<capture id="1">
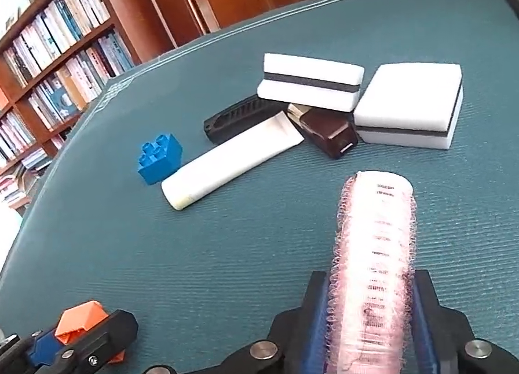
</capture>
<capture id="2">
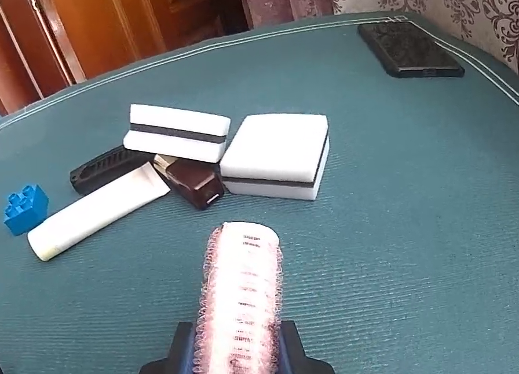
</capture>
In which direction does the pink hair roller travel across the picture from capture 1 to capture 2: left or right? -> Left.
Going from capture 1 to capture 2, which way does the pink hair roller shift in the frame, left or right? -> Left.
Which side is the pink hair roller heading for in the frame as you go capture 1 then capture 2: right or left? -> Left.
